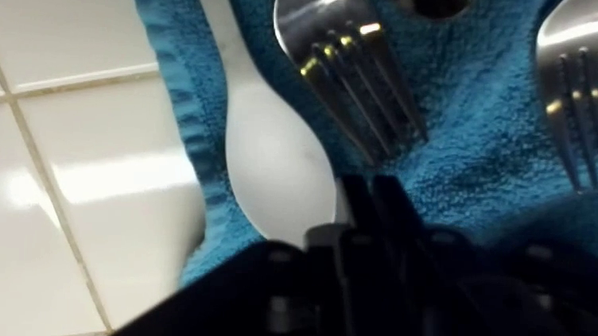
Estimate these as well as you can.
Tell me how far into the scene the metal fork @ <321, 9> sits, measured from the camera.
168 millimetres.
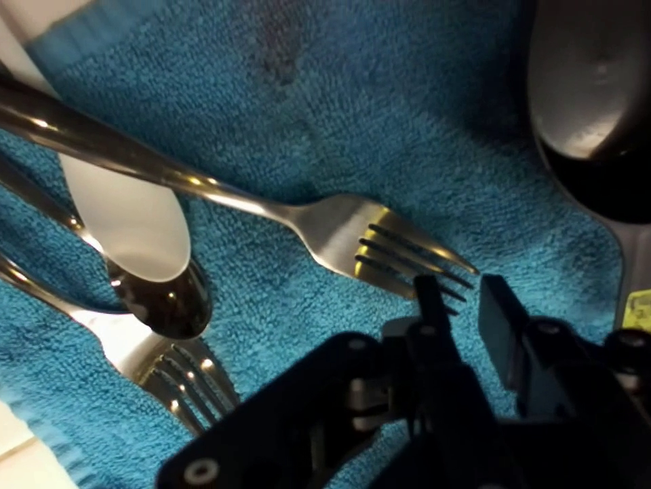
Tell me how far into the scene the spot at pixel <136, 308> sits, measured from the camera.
182 millimetres.
